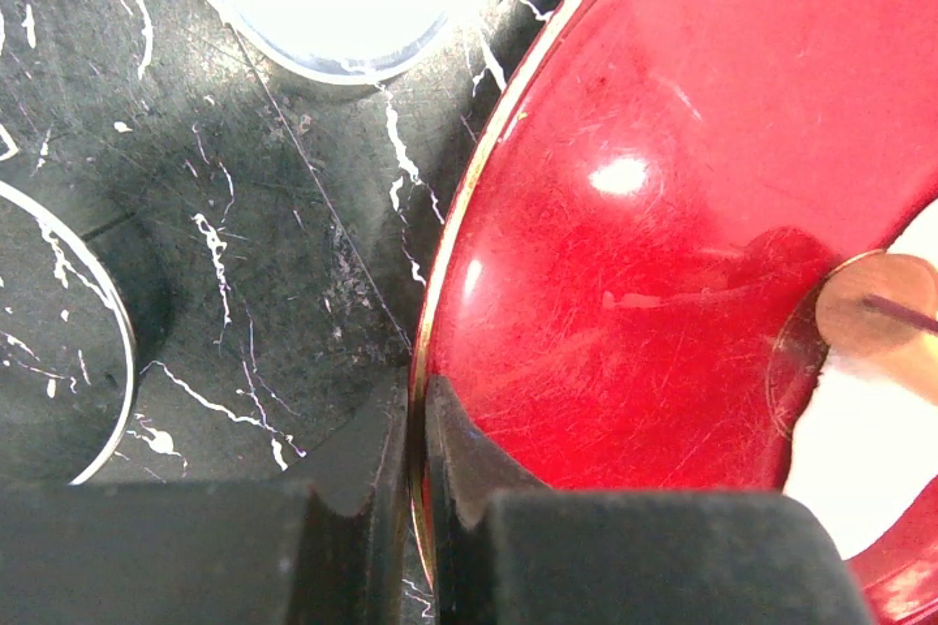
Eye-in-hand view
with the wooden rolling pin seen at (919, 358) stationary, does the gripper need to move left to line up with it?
no
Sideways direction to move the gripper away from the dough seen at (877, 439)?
left
